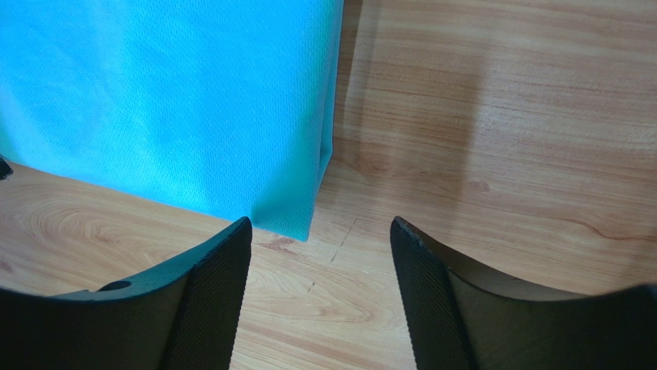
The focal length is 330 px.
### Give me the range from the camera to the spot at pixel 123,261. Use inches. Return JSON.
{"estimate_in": 9.4}

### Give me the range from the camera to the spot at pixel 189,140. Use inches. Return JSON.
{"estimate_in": 5.9}

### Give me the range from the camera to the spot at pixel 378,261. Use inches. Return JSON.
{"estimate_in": 7.2}

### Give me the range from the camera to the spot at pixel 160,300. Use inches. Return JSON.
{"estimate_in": 2.7}

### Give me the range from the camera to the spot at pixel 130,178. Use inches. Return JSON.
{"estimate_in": 6.5}

